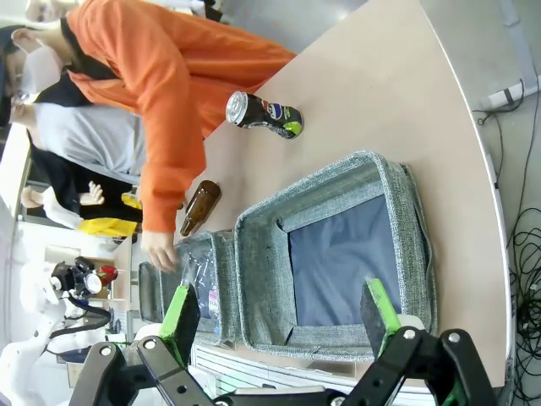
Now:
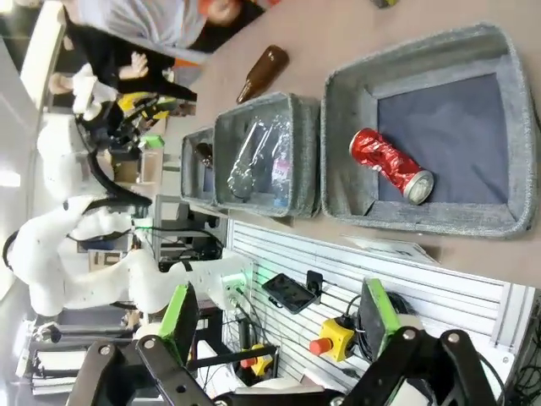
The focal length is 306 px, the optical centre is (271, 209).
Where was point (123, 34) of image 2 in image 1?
[80, 161]
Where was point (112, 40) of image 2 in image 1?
[71, 167]
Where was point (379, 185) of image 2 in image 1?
[297, 312]
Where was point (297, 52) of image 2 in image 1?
[227, 186]
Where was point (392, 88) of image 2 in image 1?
[299, 220]
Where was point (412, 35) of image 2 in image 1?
[315, 163]
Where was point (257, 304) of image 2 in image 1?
out of view
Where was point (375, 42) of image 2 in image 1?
[286, 174]
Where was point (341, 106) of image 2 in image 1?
[255, 243]
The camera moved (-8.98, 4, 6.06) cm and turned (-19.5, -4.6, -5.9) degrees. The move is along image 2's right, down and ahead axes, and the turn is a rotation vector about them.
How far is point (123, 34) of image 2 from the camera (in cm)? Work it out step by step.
Match in image 1: (80, 161)
Lens distortion: too large to triangulate
Depth by eye ≈ 92.4 cm
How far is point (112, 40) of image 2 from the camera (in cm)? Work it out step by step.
Match in image 1: (71, 167)
Lens distortion: too large to triangulate
Depth by eye ≈ 93.5 cm
